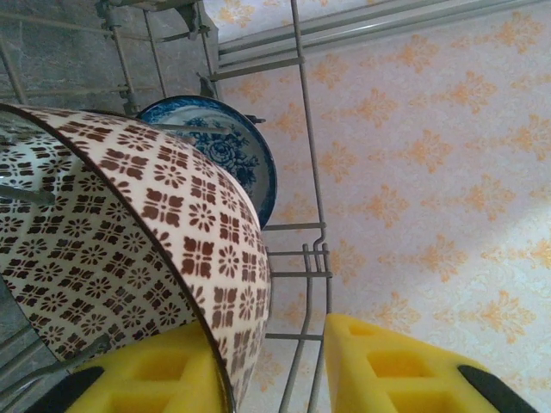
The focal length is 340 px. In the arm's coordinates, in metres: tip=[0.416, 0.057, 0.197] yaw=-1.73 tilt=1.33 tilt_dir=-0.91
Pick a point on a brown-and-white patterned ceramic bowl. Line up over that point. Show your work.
Brown-and-white patterned ceramic bowl: at (151, 261)
Where the gripper would land: (268, 330)
Gap right in the image ≈ 0.025 m, after correcting for the viewing angle (in raw pixels, the point is left of the landing spot)
Gap up in the image ≈ 0.026 m
Image right, in the arm's axes = (cos(yaw), sin(yaw)) = (cos(-1.73), sin(-1.73)) = (-0.159, -0.987)
Image up, in the arm's axes = (-sin(yaw), cos(yaw)) = (0.987, -0.159)
Move = gap right × image right + gap up × image up = 0.025 × (-0.159, -0.987) + 0.026 × (0.987, -0.159) = (0.022, -0.029) m
Goal = tip + move = (0.416, 0.057) + (0.022, -0.029) = (0.438, 0.028) m
Distance to move = √(0.022² + (-0.029)²) = 0.036 m
Lined up to begin with (within 0.02 m)? 0.036 ≥ 0.02, so no
